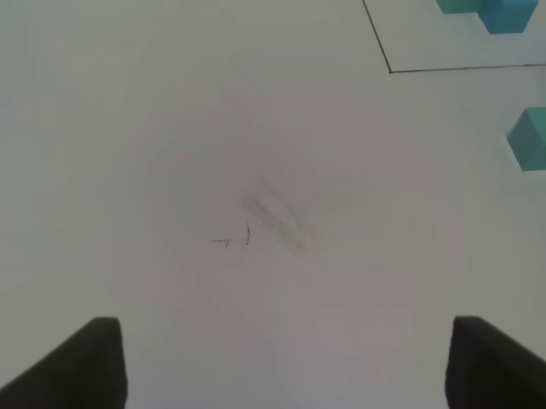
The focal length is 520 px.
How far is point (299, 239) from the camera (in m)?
0.426
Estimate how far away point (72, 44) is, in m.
0.538
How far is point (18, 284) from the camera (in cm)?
38.7
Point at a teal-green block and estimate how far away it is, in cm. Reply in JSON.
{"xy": [531, 135], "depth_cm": 47.9}
